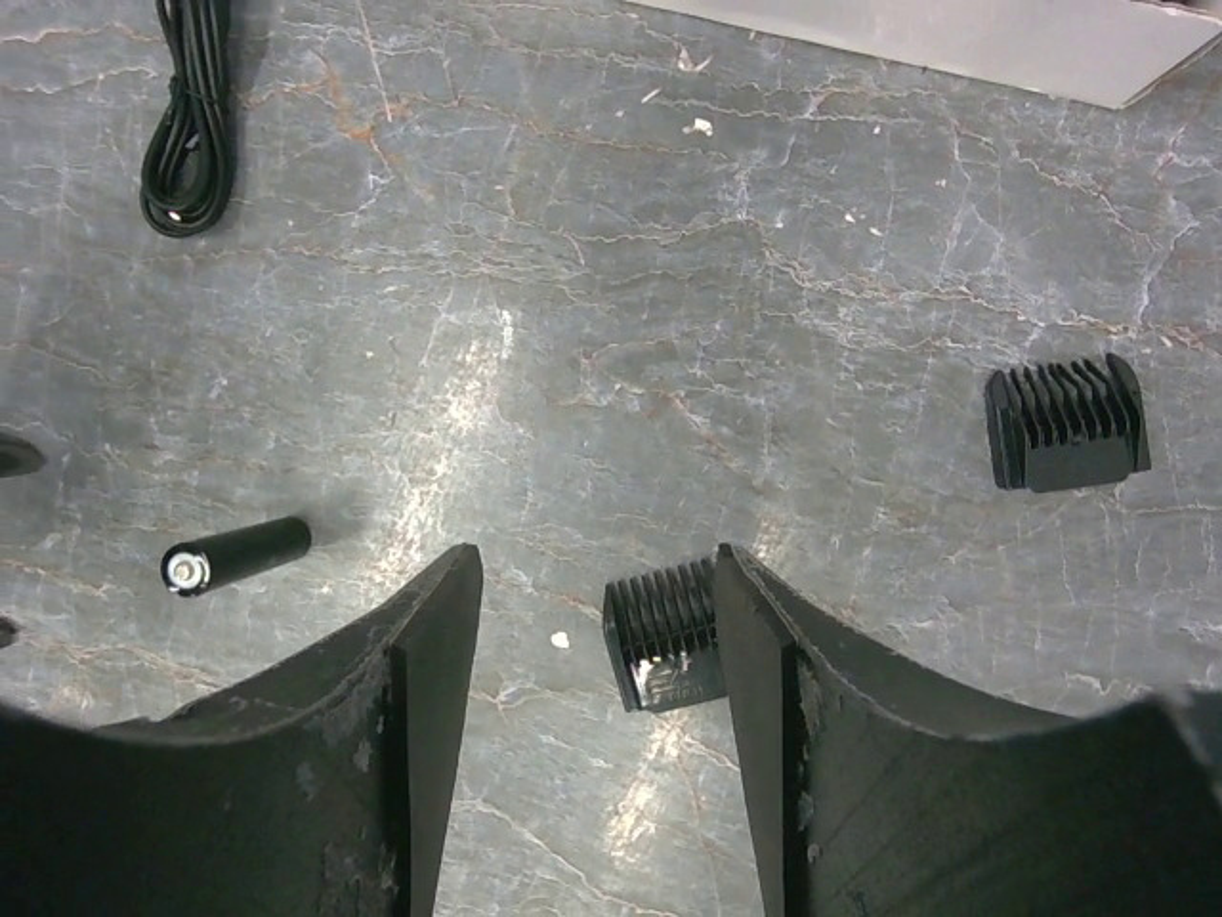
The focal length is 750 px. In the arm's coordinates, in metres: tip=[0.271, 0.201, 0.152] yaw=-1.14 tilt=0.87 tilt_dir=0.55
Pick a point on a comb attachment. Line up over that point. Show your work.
Comb attachment: at (659, 642)
Spot straight below the gripper: (648, 512)
Error right in the picture: about 0.004 m
Error up in the picture: about -0.048 m
Picture right, in the arm's axes = (cos(yaw), sin(yaw)) = (cos(-1.14), sin(-1.14)) = (0.418, -0.909)
Picture up, in the arm's axes = (-sin(yaw), cos(yaw)) = (0.909, 0.418)
Move = error right * picture right + error up * picture up = 0.004 * (0.418, -0.909) + (-0.048) * (0.909, 0.418) = (-0.042, -0.024) m
Target = tip + move = (0.271, 0.201) + (-0.042, -0.024) = (0.229, 0.177) m
Distance to move = sqrt((-0.042)^2 + (-0.024)^2) = 0.048 m
Lined up before moving (within 0.02 m)? 0.048 >= 0.02, so no
